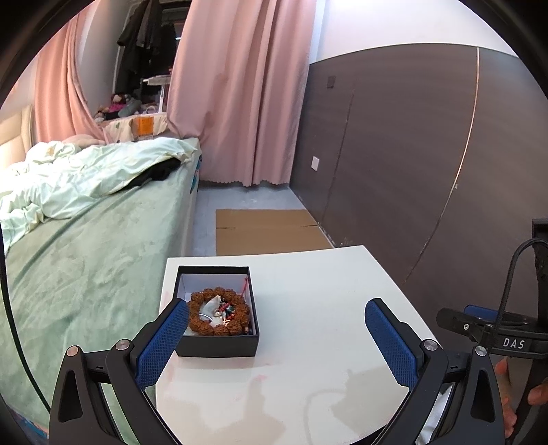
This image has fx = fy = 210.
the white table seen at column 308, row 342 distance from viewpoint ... 26.6 cm
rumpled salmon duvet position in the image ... no rumpled salmon duvet visible
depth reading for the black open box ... 20.7 cm
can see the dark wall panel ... YES
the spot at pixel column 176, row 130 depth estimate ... 118.6 cm
